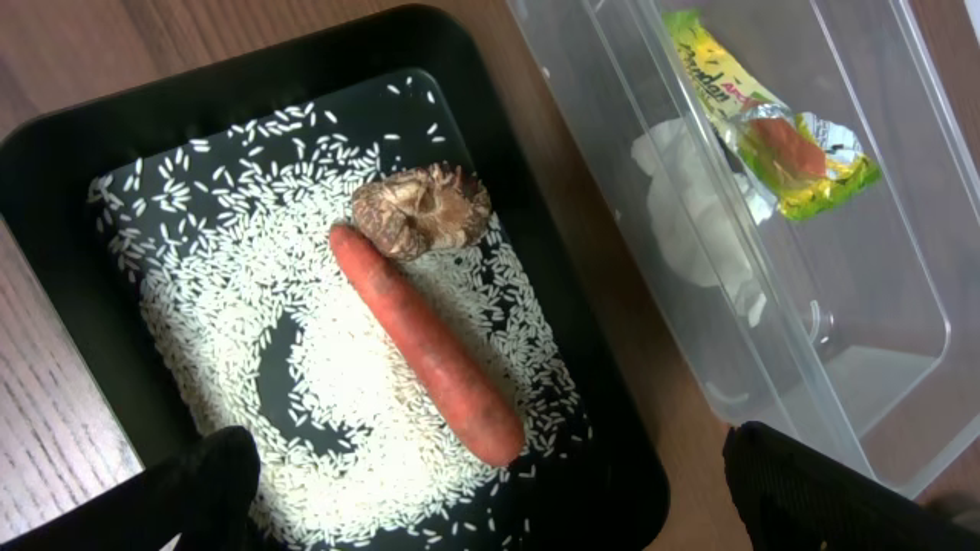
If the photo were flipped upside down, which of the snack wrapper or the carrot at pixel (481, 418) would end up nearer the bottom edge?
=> The snack wrapper.
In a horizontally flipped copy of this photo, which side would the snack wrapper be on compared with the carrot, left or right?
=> Left.
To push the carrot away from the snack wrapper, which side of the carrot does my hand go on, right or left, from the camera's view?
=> Right.
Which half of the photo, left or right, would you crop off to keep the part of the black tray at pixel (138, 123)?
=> Right.
